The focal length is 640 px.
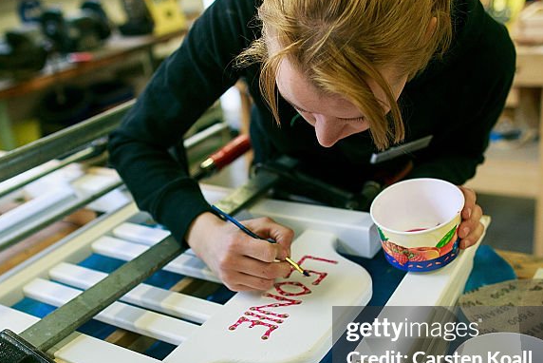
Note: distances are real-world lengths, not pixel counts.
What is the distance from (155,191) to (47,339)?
32 cm

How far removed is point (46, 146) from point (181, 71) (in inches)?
10.5

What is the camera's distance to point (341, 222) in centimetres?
101

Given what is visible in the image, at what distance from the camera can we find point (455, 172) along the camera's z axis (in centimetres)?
109

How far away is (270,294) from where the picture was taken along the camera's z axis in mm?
853

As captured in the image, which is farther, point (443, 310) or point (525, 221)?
point (525, 221)

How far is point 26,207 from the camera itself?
1.20m

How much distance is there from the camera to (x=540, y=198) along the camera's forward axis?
218 centimetres

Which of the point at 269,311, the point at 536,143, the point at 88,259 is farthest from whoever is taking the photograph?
the point at 536,143

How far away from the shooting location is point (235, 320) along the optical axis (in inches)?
31.3

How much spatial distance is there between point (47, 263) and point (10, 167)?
162mm

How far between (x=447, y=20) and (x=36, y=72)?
7.32 ft

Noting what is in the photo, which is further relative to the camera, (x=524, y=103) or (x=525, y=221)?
(x=525, y=221)

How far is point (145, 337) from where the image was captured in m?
0.89

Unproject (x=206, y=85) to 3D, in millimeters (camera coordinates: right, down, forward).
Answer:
(-104, -151, 1031)

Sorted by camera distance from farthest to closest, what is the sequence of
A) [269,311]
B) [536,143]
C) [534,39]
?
1. [536,143]
2. [534,39]
3. [269,311]

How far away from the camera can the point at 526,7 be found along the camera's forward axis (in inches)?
93.4

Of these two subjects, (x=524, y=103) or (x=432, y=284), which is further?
(x=524, y=103)

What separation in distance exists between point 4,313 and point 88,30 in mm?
2396

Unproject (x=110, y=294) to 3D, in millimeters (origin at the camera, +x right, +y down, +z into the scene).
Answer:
(-217, 152, 849)

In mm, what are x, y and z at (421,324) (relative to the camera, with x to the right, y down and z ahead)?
(186, 177, 796)

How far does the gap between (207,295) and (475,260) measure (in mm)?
445

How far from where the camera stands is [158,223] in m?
1.10
